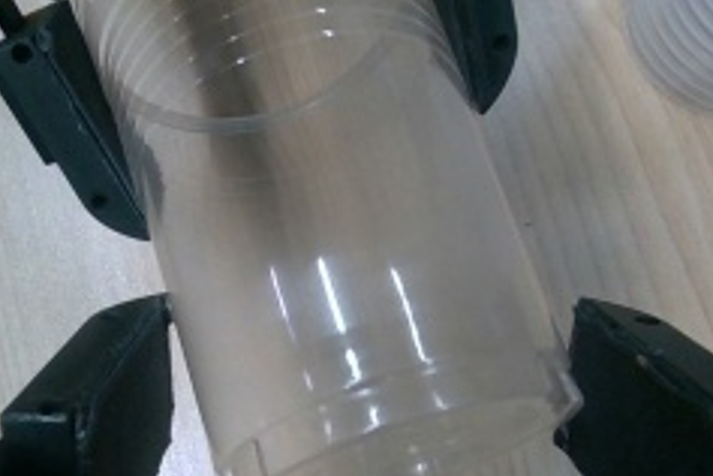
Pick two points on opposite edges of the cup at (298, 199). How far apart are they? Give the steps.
Real size ≈ 5.4 cm
Opposite edges: (155, 246), (481, 141)
Apparent size = sqrt((481 - 155)^2 + (246 - 141)^2) = 342 px
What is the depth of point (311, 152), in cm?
9.4
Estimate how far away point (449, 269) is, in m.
0.091
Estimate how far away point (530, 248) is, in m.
0.191
